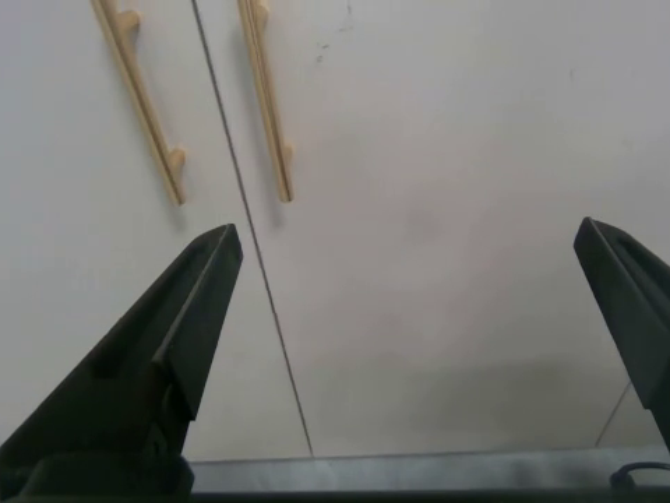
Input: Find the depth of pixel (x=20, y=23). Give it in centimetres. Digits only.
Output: 26.7
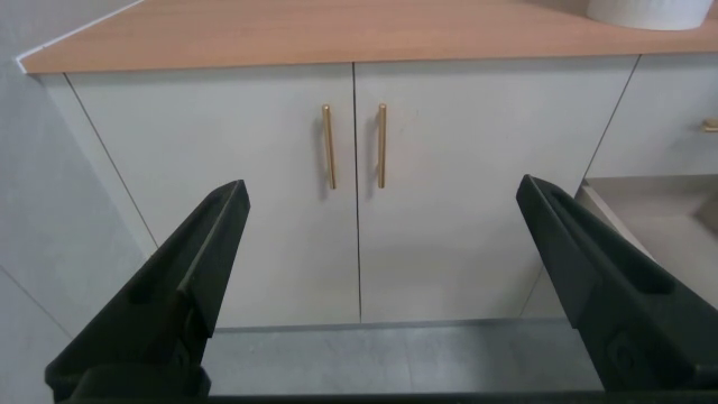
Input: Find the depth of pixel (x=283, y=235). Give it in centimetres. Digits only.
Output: 66.9
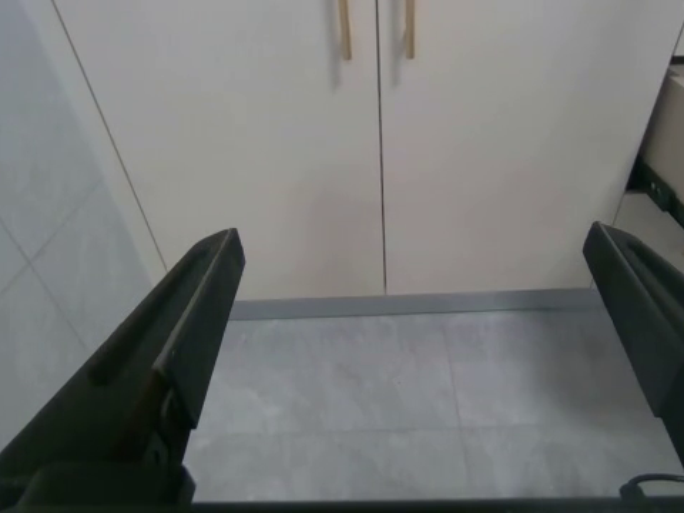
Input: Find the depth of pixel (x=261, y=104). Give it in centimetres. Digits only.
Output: 63.2
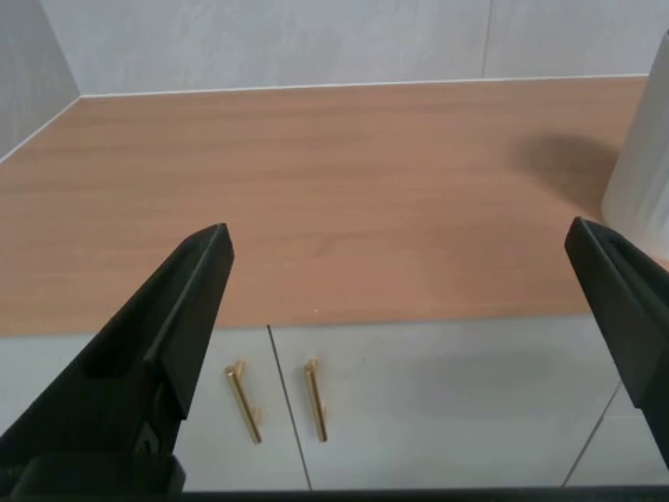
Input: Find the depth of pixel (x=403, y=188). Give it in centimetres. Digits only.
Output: 53.5
